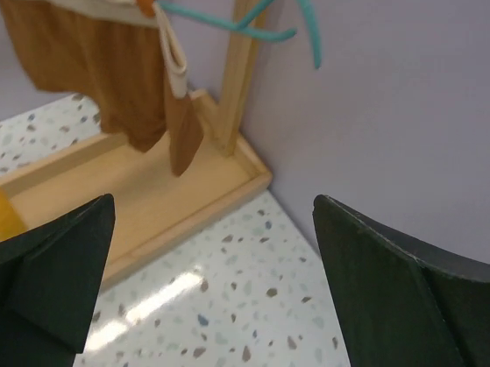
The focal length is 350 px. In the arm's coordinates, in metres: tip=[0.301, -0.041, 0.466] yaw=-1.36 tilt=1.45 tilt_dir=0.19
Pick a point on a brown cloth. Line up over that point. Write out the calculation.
Brown cloth: pixel (81, 38)
Going straight down, the gripper lands at: (182, 330)
Gap right in the picture: about -0.131 m
Gap up in the picture: about 0.247 m
Picture right, in the arm's axes = (cos(yaw), sin(yaw)) = (cos(-1.36), sin(-1.36)) = (0.209, -0.978)
Picture up, in the arm's axes = (-sin(yaw), cos(yaw)) = (0.978, 0.209)
Move = gap right * picture right + gap up * picture up = -0.131 * (0.209, -0.978) + 0.247 * (0.978, 0.209) = (0.214, 0.180) m
Target = tip + move = (0.301, -0.041) + (0.214, 0.180) = (0.515, 0.139) m
Length of the move = sqrt(0.214^2 + 0.180^2) = 0.280 m
Already lined up (within 0.02 m)? 0.280 >= 0.02, so no
